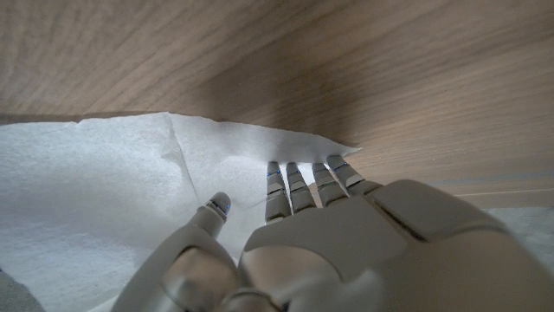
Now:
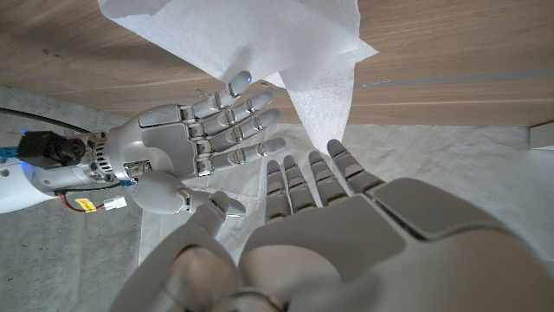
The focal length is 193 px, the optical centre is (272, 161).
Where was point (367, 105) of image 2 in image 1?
hidden
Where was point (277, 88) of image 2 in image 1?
hidden
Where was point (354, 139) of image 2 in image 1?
hidden
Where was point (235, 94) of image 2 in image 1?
hidden
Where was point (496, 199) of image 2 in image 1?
out of view
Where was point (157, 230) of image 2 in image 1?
out of view
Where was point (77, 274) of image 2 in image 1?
out of view
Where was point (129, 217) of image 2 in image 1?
out of view
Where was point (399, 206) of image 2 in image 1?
on the gripper
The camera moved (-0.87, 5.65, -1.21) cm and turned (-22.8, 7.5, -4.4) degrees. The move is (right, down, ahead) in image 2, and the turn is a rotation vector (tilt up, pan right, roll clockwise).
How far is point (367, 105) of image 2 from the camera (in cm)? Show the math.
Match in image 1: hidden, so can't triangulate
Depth by eye ≈ 41.5 cm
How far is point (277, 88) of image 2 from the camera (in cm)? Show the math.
Match in image 1: hidden, so can't triangulate
Depth by eye ≈ 37.3 cm
